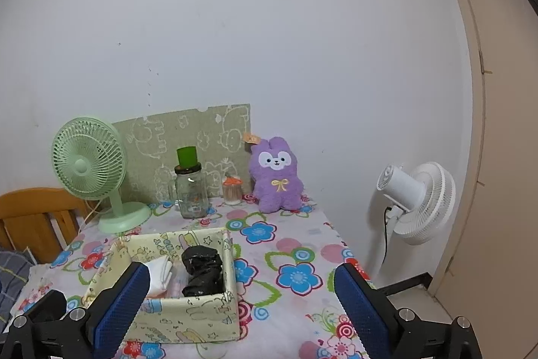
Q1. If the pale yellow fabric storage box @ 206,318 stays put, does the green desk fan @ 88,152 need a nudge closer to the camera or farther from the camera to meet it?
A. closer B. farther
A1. A. closer

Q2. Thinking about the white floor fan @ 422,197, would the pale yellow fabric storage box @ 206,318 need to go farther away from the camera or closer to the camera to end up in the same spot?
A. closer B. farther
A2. B. farther

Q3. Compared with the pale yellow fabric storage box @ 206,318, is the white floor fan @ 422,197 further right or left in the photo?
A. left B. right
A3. B. right

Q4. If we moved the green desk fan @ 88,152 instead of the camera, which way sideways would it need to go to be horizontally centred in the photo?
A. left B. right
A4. B. right

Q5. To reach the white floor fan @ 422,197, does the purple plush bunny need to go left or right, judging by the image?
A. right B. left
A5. A. right

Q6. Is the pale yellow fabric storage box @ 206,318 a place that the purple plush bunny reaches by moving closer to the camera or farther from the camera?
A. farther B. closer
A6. B. closer

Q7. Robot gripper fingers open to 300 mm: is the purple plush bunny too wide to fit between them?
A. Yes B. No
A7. B. No

